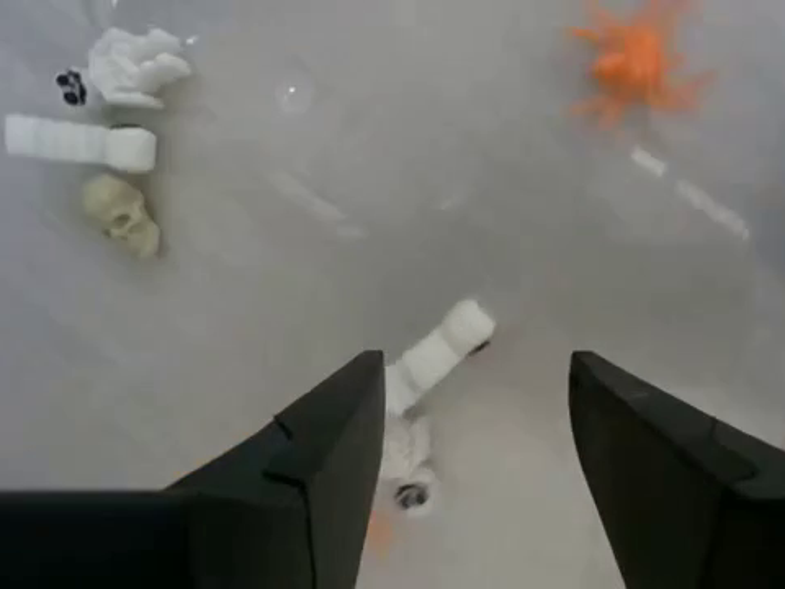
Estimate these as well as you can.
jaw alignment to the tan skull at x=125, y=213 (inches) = 4 to the left and 1 up
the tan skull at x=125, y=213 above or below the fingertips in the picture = above
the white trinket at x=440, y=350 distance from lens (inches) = 6
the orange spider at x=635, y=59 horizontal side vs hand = right
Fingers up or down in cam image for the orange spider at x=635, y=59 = up
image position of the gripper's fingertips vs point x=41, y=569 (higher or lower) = higher
